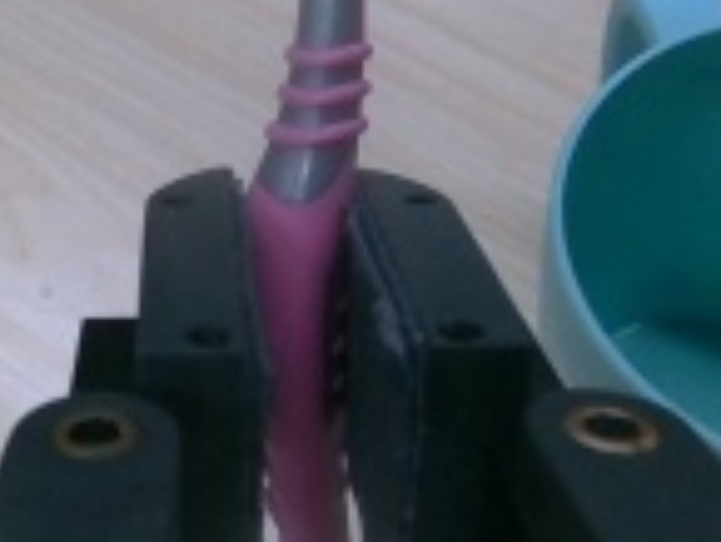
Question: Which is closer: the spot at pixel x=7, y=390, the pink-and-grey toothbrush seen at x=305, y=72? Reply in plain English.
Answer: The pink-and-grey toothbrush seen at x=305, y=72, I think.

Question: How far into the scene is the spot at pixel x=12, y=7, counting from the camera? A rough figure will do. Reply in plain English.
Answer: 35 centimetres from the camera.

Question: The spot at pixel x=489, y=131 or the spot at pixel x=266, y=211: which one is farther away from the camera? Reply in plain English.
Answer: The spot at pixel x=489, y=131 is farther.

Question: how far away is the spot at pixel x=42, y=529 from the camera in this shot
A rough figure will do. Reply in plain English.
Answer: 6 centimetres from the camera.

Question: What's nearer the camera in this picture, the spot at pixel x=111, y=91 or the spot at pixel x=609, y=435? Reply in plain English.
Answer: The closer one is the spot at pixel x=609, y=435.

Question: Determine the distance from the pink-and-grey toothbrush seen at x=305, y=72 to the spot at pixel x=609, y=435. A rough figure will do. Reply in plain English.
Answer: Looks like 4 centimetres.

